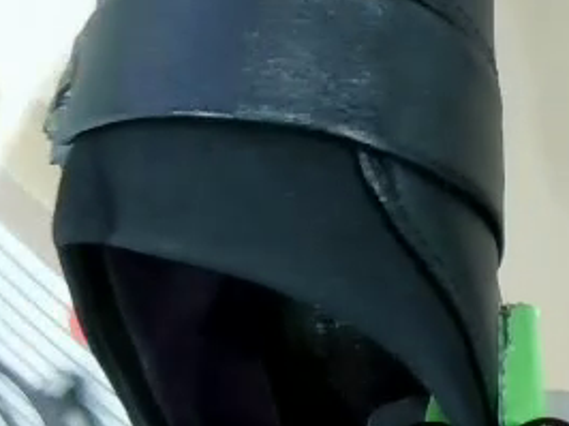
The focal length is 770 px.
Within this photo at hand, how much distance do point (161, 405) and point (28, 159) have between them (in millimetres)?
402

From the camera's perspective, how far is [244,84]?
92 millimetres

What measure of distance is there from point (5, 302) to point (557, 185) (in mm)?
625

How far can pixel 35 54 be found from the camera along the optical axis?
1.084ft

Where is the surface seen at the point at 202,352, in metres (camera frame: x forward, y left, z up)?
(0.129, 0.014, -0.023)

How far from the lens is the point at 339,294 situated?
92 mm

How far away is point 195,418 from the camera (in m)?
0.128

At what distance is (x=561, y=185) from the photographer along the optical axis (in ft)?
1.266

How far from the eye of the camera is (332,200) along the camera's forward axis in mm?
93

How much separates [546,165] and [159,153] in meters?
0.328

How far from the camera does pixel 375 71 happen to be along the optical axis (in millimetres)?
95

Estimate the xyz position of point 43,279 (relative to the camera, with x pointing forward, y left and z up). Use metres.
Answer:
(0.764, 0.245, -0.070)

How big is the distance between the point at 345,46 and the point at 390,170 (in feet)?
0.054

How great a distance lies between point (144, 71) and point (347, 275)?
36 mm

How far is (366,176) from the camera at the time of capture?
0.308ft

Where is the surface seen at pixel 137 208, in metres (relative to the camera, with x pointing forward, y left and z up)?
(0.094, 0.018, 0.000)

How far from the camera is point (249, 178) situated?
0.301 feet
